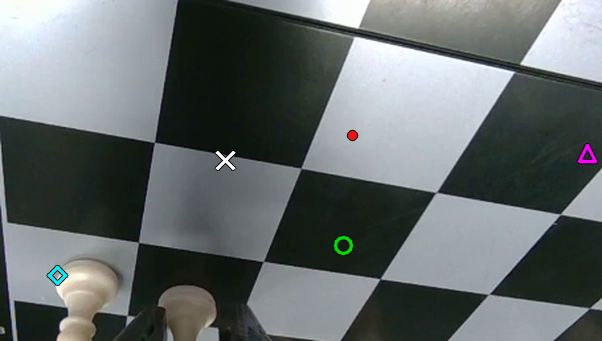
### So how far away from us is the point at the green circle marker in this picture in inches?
5.5

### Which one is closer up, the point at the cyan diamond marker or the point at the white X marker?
point at the white X marker

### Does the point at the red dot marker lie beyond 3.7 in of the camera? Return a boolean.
True

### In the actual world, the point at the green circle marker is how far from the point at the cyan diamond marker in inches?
2.9

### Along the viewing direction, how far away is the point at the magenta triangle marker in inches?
5.0

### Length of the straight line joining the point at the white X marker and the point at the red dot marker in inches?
1.1

